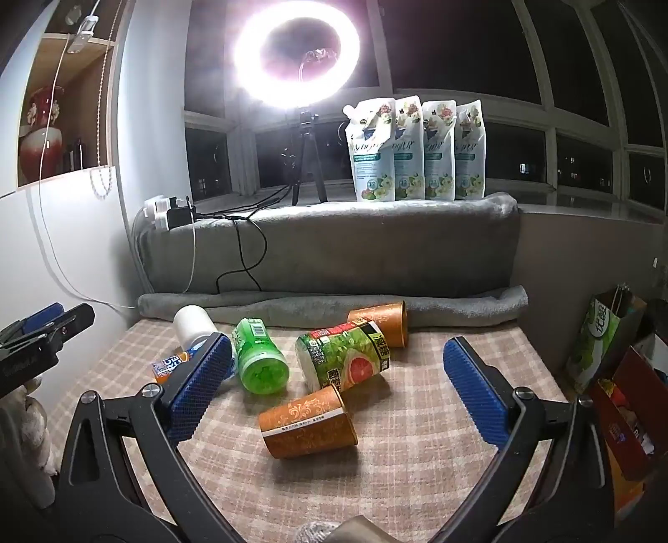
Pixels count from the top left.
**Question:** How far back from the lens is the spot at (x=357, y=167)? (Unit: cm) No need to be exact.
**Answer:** 51

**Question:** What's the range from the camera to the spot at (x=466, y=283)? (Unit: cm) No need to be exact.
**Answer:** 42

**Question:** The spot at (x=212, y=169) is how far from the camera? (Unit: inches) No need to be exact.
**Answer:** 40

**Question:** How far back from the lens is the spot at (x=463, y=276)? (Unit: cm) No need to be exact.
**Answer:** 41

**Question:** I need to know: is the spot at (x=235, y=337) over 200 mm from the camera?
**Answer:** yes

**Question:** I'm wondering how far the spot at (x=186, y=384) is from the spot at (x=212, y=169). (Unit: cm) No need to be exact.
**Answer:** 116

